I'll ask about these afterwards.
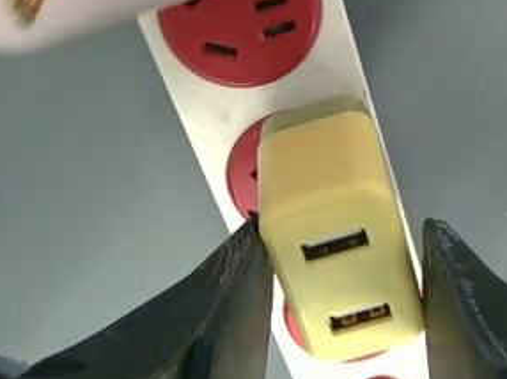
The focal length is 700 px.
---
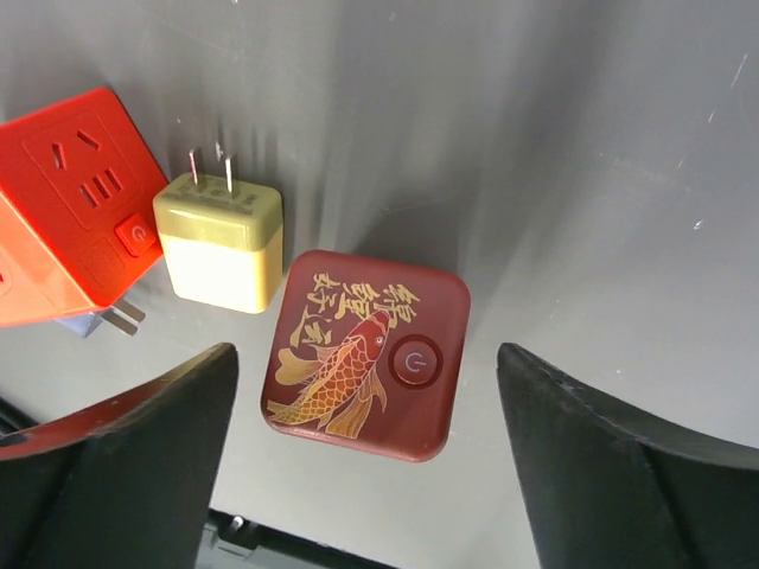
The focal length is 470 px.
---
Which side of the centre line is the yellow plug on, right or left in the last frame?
left
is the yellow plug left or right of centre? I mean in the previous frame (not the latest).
right
